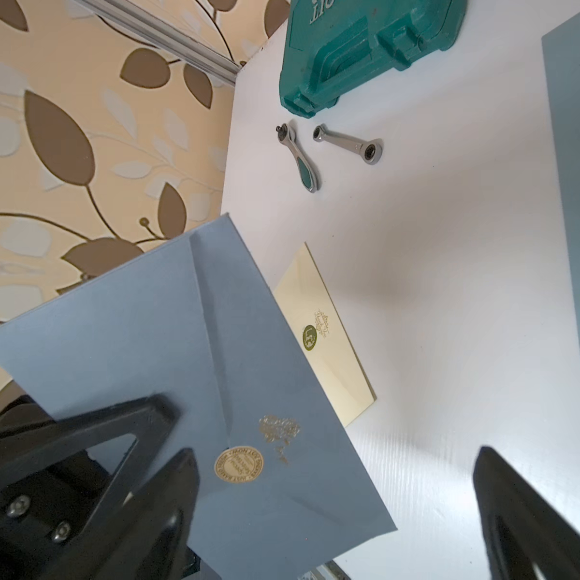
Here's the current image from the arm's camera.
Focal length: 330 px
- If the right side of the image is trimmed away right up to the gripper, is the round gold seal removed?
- No.
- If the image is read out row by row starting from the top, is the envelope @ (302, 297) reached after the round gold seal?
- No.
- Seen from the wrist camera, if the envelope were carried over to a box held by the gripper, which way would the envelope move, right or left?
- Right.
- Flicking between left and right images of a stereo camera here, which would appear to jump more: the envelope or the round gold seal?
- The round gold seal.
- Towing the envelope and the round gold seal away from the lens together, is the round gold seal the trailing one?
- Yes.
